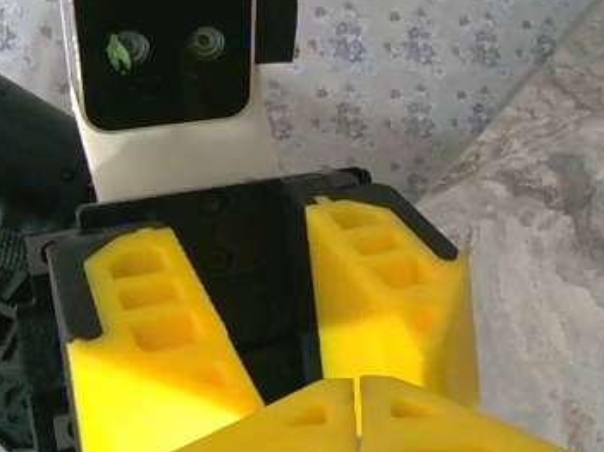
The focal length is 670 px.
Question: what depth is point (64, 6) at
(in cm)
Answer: Around 14.9 centimetres

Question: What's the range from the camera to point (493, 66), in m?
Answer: Around 0.775 metres

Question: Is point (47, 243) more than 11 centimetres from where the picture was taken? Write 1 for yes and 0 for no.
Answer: 1

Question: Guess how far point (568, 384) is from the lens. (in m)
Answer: Around 0.467 metres

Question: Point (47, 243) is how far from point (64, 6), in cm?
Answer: Around 5.8 centimetres

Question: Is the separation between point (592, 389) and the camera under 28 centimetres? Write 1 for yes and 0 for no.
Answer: 0

